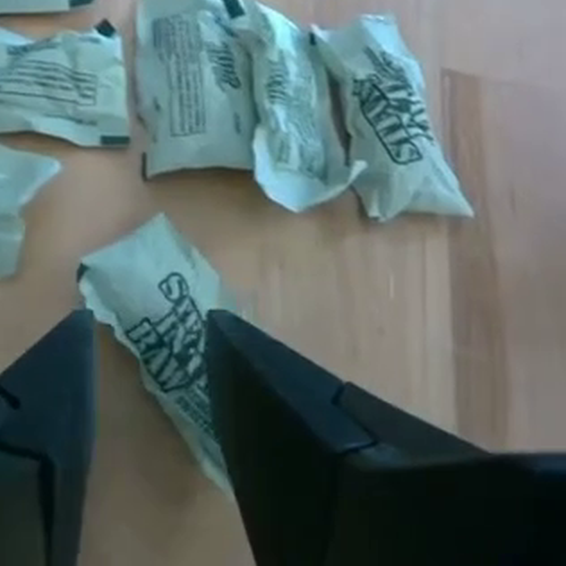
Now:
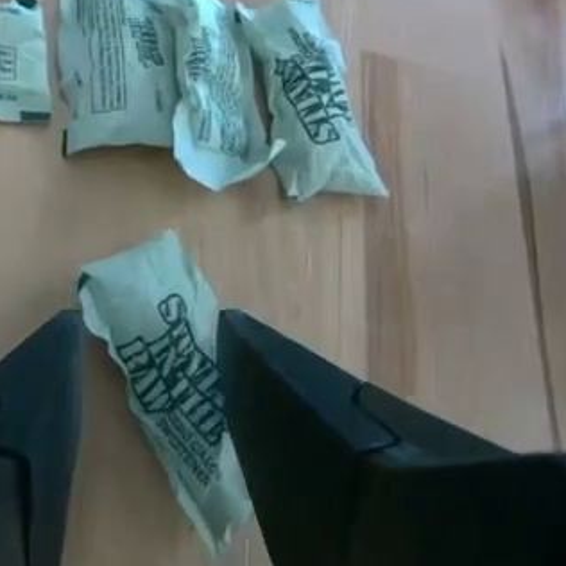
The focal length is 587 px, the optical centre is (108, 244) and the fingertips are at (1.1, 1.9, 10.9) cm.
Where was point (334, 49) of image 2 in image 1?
[412, 67]
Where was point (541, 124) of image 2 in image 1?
out of view
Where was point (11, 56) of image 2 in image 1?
[92, 83]
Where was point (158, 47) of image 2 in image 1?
[235, 71]
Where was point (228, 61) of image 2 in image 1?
[305, 83]
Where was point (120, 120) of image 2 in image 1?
[200, 143]
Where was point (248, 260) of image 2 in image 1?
[330, 282]
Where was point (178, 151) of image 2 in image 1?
[258, 173]
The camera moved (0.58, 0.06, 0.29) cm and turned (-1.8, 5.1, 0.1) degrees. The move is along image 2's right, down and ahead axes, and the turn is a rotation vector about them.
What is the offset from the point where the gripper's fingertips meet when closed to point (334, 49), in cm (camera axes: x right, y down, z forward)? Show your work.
Match in image 1: (412, 67)
Lens distortion: small, but the point shifts too little to triangulate reliably
Depth: about 14.3 cm
Right of the camera = (x - centre x) * depth / focal length = (334 - 108) * 14.3 / 587 = 5.5 cm
Down from the camera = (y - centre y) * depth / focal length = (49 - 244) * 14.3 / 587 = -4.8 cm
Offset = (right, down, depth) - fingertips = (5.5, -4.8, 14.3) - (1.1, 1.9, 10.9) = (4.4, -6.7, 3.4) cm
Between the fingers? no
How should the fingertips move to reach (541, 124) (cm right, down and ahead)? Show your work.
Match in image 1: out of view, so can't triangulate
Depth: about 15.7 cm
Right of the camera: about 11.8 cm
Down from the camera: about -3.3 cm
Offset = (right, down, depth) - fingertips = (11.8, -3.3, 15.7) - (1.1, 1.9, 10.9) = (10.7, -5.2, 4.8) cm
Between the fingers? no
